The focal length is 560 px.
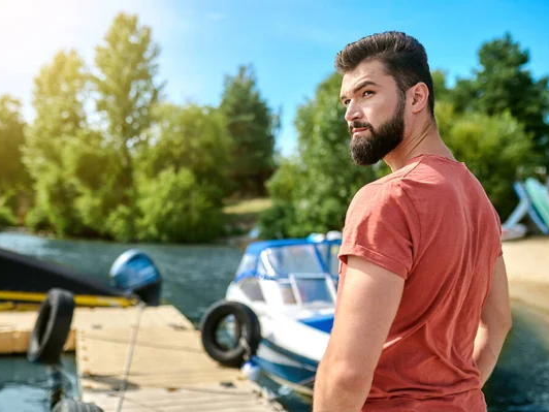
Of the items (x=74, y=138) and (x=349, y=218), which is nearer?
(x=349, y=218)

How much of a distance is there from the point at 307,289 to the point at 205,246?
28.4m

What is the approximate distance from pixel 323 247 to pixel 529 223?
24.2 m

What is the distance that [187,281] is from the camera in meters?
20.3

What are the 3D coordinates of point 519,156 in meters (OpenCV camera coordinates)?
(13.57, -2.74, 31.30)

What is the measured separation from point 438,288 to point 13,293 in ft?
35.0

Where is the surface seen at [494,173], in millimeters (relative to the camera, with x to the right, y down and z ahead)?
(12119, -1760, 31081)

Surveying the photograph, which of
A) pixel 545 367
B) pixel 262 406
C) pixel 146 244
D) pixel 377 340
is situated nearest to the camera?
pixel 377 340

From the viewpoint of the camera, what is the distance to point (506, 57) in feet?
145

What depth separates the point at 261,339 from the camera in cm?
855

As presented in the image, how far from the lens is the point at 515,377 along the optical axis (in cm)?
1008

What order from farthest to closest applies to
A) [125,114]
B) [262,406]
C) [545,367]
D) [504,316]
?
1. [125,114]
2. [545,367]
3. [262,406]
4. [504,316]

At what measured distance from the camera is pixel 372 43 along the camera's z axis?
1.54 m

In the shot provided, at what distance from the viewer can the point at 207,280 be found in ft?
68.1

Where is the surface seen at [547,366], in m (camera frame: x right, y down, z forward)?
(5.27, 3.09, 10.91)

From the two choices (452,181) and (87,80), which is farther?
(87,80)

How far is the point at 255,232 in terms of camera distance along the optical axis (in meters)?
39.5

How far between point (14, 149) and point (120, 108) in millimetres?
26194

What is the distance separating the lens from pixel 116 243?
3920 cm

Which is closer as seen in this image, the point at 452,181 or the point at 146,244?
the point at 452,181

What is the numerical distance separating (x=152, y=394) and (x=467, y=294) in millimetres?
5516

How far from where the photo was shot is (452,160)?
153 cm

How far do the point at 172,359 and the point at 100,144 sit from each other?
129 feet
